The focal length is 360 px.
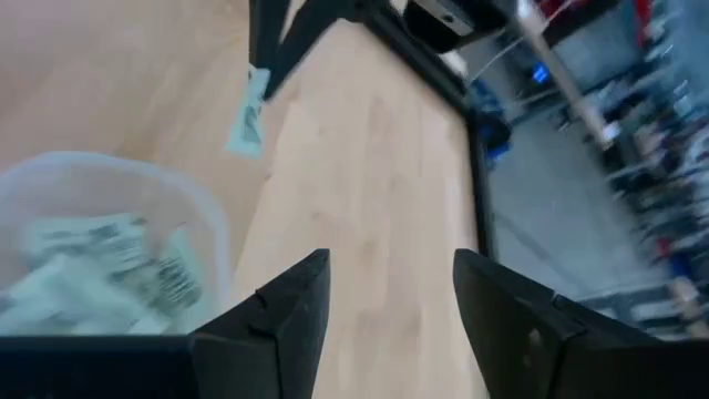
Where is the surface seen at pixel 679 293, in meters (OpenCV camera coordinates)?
(1.999, 0.563, 2.194)

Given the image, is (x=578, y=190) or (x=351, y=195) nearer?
(x=351, y=195)

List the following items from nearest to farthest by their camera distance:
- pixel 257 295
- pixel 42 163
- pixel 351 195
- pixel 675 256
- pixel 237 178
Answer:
pixel 257 295 → pixel 42 163 → pixel 237 178 → pixel 351 195 → pixel 675 256

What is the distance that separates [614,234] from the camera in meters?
5.000

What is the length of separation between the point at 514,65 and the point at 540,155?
1024mm

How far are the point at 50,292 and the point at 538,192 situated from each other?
3.871 metres

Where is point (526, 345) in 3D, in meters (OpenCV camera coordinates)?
(0.033, 0.027, 0.068)

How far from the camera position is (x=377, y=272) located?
0.326 m

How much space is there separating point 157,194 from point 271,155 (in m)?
0.096

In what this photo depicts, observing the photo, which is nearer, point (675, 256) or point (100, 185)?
point (100, 185)

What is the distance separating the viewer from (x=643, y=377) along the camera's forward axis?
0.143 ft

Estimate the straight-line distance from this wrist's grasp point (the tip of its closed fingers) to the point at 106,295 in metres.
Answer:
0.155

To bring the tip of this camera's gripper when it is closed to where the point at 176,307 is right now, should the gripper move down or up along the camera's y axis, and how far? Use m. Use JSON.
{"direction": "down", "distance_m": 0.040}

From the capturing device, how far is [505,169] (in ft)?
10.273

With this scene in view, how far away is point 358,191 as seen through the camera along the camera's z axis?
1.141 ft

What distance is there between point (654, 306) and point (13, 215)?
118.38 inches

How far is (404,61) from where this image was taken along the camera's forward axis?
0.524 m

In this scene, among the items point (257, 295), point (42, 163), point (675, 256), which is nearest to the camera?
point (257, 295)

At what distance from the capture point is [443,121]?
54.5cm

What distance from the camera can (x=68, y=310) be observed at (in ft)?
0.549

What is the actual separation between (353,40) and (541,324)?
17.64 inches

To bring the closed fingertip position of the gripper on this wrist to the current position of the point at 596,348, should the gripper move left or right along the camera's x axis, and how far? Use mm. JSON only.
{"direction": "right", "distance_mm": 25}

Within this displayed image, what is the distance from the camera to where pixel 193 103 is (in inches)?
10.10

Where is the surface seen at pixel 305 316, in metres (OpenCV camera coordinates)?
(-0.011, 0.023, 0.074)

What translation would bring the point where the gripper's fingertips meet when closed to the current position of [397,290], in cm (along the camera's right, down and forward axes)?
(2.8, 6.4, 22.5)

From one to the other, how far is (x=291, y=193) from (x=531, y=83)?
414.0cm
